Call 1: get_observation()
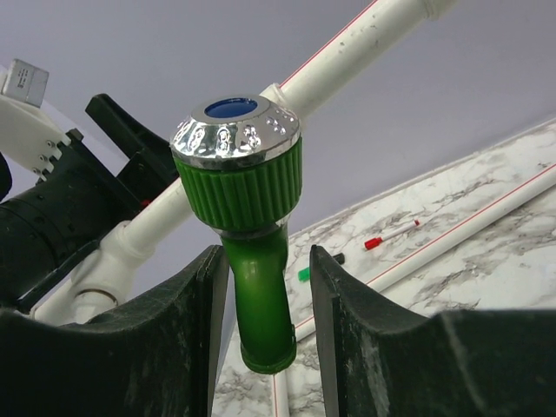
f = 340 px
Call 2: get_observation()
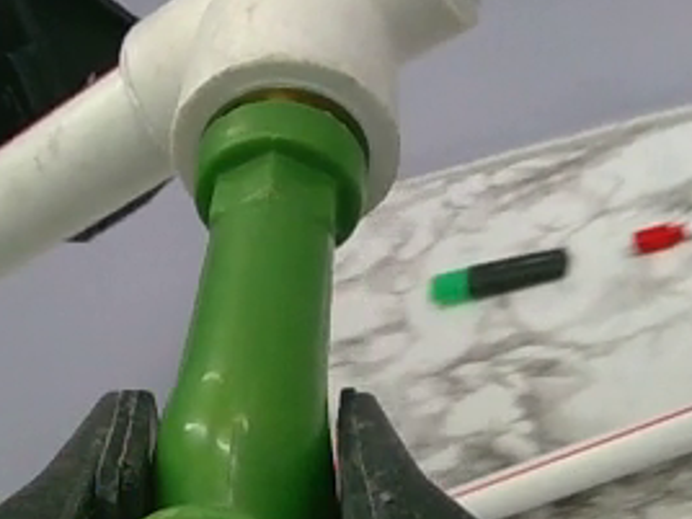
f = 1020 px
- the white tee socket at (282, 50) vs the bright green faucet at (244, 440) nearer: the bright green faucet
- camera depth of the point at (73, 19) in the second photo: 0.250 m
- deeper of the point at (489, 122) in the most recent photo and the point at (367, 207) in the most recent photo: the point at (489, 122) in the most recent photo
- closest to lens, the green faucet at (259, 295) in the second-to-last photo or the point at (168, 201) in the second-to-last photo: the green faucet at (259, 295) in the second-to-last photo
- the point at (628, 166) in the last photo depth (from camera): 0.743 m
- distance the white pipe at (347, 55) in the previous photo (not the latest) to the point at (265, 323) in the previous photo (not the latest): 0.143 m
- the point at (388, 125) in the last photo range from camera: 0.162 m
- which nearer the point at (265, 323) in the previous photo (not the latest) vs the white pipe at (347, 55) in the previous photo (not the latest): the point at (265, 323) in the previous photo (not the latest)
